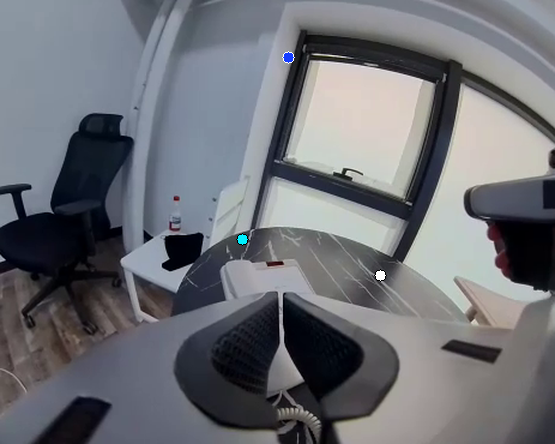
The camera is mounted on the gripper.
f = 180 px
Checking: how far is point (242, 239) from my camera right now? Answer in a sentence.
The camera sees point (242, 239) at a depth of 570 mm.

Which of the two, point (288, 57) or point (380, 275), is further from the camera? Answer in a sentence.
Of the pair point (288, 57) and point (380, 275), the one farther out is point (288, 57).

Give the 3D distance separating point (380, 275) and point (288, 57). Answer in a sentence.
Measured in 3D, the distance from point (380, 275) to point (288, 57) is 1199 mm.

